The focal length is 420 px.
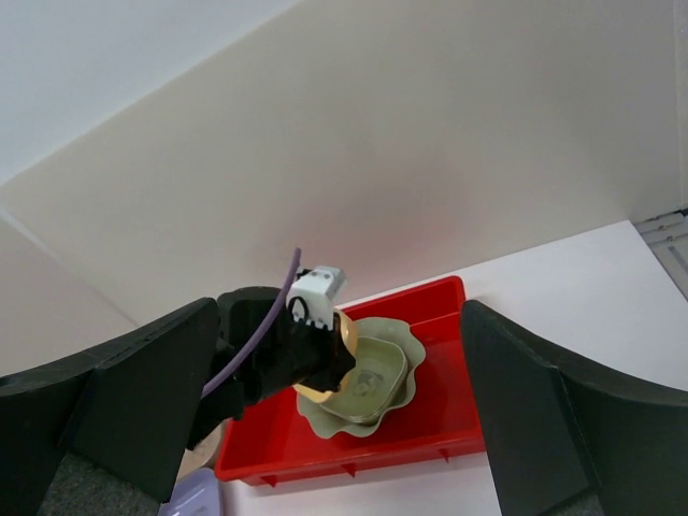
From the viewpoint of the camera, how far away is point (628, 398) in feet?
0.21

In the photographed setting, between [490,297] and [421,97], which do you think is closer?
[421,97]

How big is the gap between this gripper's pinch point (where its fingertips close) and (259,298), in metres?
0.29

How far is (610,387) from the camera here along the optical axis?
2.85 inches

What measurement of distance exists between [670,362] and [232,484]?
69.2 cm

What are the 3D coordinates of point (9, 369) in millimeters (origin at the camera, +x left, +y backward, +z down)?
(644, -780, 214)

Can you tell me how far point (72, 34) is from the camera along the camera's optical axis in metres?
0.62

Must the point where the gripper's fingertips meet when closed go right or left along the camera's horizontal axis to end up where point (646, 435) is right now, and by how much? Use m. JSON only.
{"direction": "right", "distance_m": 0.044}

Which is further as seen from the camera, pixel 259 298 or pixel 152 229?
pixel 152 229

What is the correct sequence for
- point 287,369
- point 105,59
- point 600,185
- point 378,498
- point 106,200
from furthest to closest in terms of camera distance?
point 106,200 → point 600,185 → point 105,59 → point 378,498 → point 287,369

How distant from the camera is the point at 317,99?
64.1 centimetres

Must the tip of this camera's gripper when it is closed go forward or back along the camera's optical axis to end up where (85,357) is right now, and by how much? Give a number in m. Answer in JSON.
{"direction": "back", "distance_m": 0.059}

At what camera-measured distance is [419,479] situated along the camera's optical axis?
22.82 inches

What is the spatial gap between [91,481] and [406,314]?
0.72m

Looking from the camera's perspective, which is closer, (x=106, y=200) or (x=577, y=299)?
(x=577, y=299)

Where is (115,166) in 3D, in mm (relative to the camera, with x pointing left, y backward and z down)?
(426, -750, -159)

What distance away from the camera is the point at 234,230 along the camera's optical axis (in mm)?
824

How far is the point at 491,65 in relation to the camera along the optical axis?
588mm

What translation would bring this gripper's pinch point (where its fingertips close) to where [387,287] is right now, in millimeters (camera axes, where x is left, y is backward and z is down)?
(-78, -748, 50)

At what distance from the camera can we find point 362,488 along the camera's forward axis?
1.995 feet

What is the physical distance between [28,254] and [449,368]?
877mm

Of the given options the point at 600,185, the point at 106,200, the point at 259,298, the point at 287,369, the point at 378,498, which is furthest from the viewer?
the point at 106,200

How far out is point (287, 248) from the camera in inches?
33.31

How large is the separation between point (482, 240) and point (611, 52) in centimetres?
35.4

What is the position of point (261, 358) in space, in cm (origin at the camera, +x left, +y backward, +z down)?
(9.3, -42.7, 10.5)

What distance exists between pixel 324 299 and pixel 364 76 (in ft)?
1.11

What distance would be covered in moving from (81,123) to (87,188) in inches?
5.13
